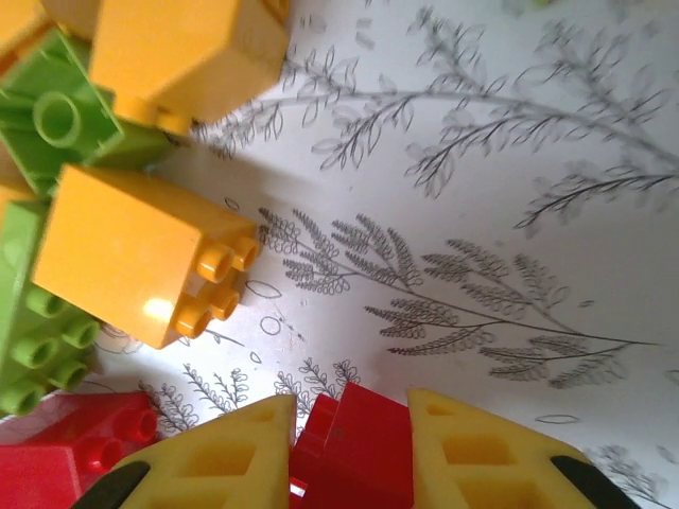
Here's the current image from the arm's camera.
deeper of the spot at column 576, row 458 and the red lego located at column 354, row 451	The red lego located at column 354, row 451.
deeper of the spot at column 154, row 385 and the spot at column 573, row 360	The spot at column 154, row 385.
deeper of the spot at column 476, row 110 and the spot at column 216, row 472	The spot at column 476, row 110.
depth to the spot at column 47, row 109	10.7 cm.
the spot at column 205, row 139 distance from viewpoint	12.2 cm.
